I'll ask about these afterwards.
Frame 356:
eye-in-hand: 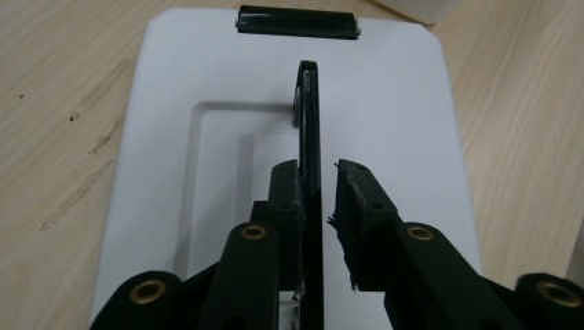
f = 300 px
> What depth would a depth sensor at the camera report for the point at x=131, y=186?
140 mm from the camera.
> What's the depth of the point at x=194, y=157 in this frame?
The depth is 151 mm.
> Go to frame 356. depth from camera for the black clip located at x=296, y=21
Its depth is about 171 mm.
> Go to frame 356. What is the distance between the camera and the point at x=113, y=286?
That's 127 mm.
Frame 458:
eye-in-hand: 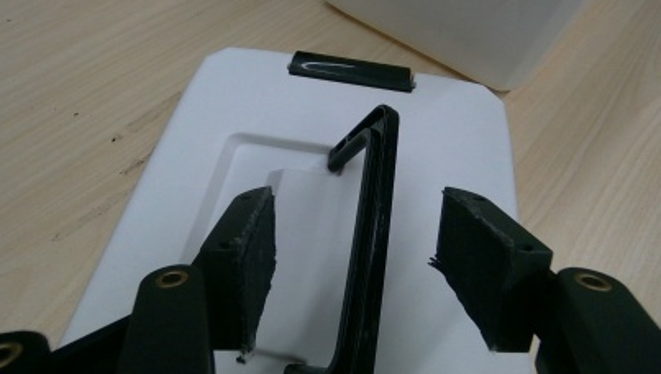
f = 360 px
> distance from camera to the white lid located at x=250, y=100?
Somewhere near 191 mm.
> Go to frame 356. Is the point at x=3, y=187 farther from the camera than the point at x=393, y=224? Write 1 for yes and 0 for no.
1
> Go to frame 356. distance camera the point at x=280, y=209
Looks like 77 mm.
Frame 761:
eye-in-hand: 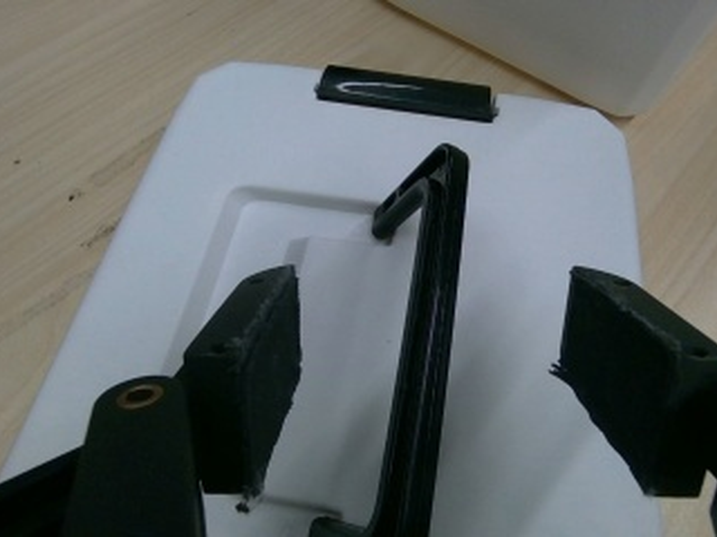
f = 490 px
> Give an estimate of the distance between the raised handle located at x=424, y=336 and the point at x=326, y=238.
I get 78 mm.
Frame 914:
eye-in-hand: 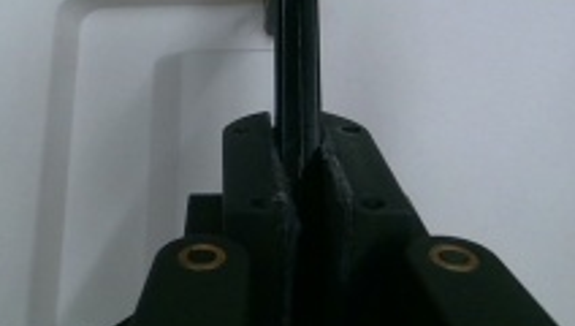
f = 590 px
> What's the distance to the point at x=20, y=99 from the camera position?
About 124 mm from the camera.
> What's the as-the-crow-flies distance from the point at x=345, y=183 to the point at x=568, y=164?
About 66 mm, straight-line.
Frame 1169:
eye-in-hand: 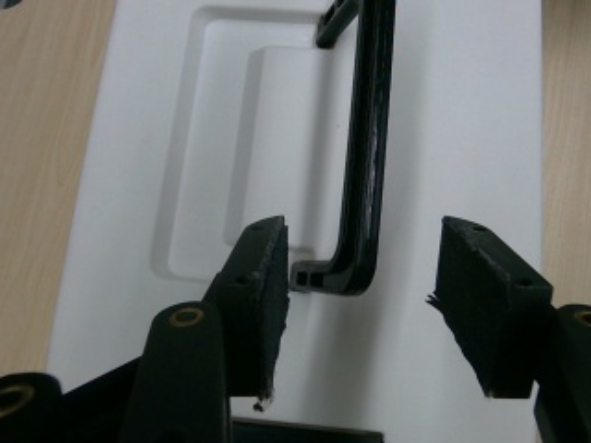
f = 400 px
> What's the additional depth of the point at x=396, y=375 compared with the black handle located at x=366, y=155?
Something like 34 mm.
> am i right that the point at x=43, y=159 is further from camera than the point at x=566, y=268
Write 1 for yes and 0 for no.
1
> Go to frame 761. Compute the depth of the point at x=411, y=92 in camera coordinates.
About 188 mm.
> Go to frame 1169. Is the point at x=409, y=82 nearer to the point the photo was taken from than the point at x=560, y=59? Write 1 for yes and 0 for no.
1
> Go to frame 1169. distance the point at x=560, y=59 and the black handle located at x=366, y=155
It comes to 288 mm.
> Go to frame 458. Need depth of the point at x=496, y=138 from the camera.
Estimated at 185 mm.
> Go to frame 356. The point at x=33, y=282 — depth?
148 mm.
